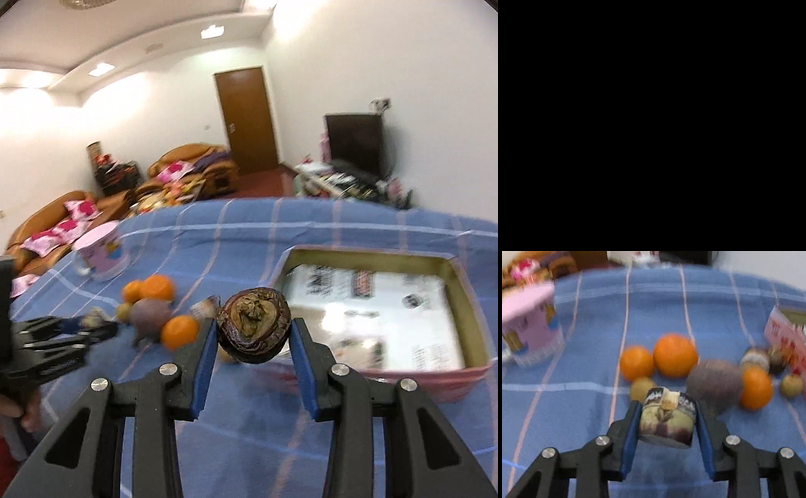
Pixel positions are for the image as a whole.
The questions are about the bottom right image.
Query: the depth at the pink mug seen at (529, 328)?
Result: I'd say 17.6 cm.
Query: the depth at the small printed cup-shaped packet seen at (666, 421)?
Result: I'd say 9.3 cm.
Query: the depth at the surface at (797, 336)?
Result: I'd say 17.1 cm.
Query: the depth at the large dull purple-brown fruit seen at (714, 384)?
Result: I'd say 13.0 cm.
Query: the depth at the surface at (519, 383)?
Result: I'd say 18.2 cm.
